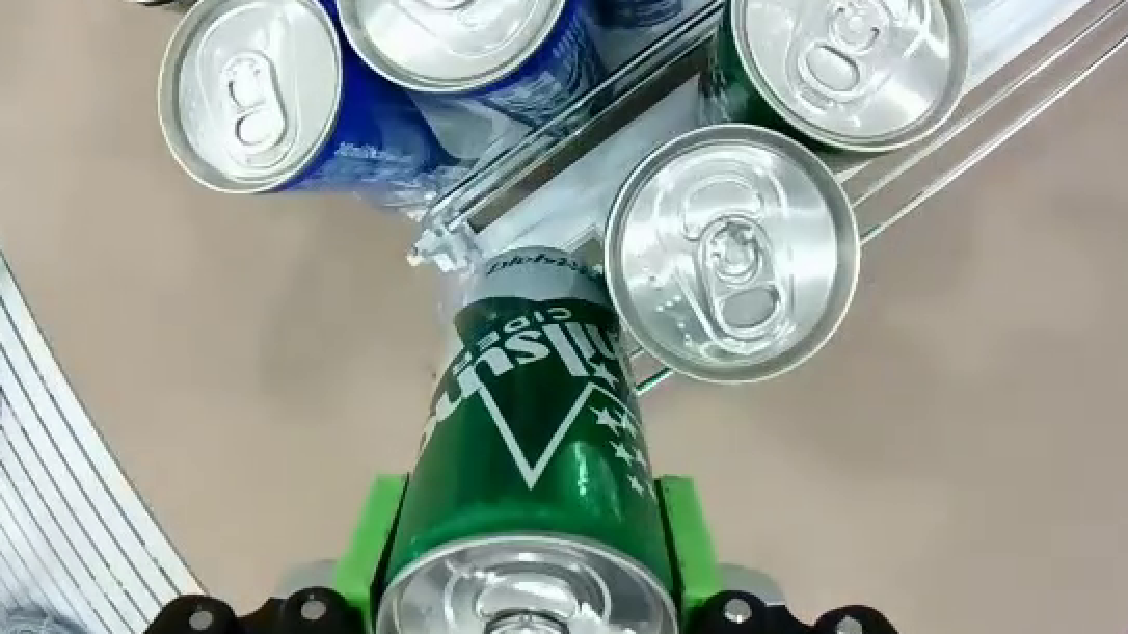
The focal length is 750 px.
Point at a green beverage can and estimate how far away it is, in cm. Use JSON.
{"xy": [526, 614], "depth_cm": 10.5}
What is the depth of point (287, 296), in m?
0.324
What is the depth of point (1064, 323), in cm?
25.5
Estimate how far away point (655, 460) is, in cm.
30.2
